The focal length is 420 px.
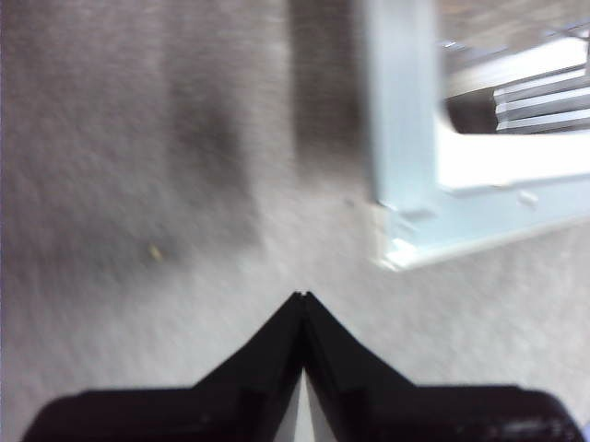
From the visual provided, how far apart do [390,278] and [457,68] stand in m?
0.11

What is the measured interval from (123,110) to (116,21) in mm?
26

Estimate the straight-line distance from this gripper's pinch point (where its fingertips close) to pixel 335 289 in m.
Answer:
0.07

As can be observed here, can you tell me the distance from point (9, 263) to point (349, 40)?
0.15m

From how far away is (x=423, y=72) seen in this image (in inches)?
5.22

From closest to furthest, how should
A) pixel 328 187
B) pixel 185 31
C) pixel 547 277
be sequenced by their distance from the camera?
pixel 185 31
pixel 328 187
pixel 547 277

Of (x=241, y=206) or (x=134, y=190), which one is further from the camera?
(x=241, y=206)

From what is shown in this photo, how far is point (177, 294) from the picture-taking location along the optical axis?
0.475ft

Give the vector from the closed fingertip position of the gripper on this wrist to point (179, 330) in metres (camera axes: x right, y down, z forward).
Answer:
(-0.044, 0.008, 0.023)

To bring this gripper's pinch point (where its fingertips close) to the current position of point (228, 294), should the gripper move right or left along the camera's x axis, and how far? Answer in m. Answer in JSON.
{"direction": "left", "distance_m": 0.029}

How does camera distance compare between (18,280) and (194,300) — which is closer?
(18,280)

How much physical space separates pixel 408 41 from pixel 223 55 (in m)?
0.06

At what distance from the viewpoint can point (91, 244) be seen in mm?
128

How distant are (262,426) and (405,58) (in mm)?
108

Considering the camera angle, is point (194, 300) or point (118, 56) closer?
point (118, 56)

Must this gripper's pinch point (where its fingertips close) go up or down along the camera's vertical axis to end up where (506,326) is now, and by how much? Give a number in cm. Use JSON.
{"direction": "down", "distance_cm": 4.0}

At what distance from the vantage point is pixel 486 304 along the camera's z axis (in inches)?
10.29

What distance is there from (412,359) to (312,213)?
0.11 meters

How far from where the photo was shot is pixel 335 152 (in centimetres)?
17.7

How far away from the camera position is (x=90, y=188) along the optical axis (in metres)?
0.13

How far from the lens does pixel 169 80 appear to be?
135 mm

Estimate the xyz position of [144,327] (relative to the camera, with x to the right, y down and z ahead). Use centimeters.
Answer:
(-5.2, 3.5, 13.9)

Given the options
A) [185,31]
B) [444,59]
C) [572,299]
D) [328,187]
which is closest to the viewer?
[185,31]

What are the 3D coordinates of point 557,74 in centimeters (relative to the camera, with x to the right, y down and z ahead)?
(15.3, -8.9, 25.2)

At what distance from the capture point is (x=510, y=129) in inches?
9.79

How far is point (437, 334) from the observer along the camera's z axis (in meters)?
0.23

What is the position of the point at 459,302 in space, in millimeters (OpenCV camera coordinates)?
(92, 47, 244)
